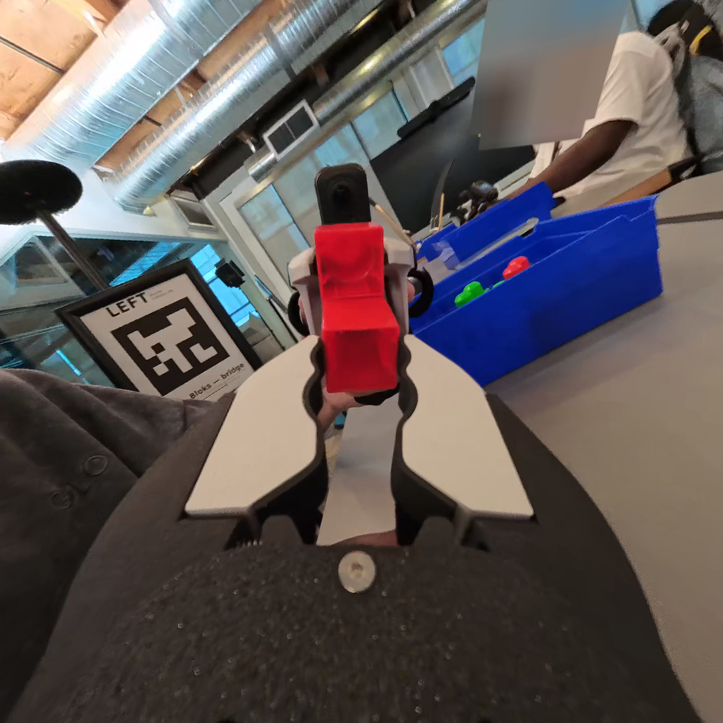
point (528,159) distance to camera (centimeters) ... 335.6
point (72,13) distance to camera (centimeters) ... 190.3
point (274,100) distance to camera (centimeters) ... 360.1
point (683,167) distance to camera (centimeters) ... 86.6
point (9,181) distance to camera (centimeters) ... 116.1
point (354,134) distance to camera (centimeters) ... 438.3
